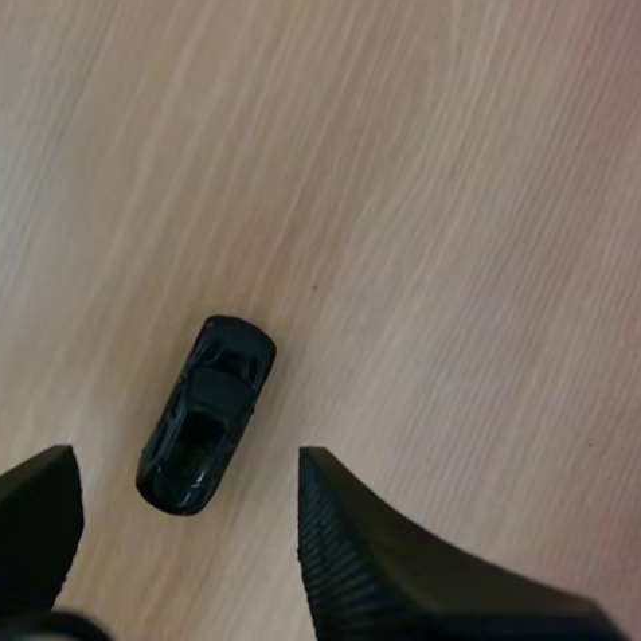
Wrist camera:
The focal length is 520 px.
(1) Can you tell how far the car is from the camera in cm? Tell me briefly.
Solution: 18.3 cm from the camera.
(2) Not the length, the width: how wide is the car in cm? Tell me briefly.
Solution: Somewhere near 3.0 cm.
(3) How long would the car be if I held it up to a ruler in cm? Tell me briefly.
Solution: 7.4 cm or so.
